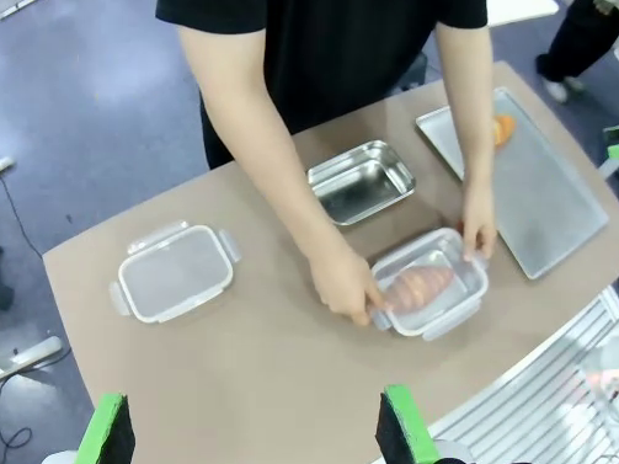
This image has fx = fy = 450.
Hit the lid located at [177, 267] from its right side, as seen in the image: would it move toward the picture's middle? No
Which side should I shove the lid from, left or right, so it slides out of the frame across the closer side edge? Right
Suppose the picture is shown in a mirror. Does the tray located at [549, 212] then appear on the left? Yes
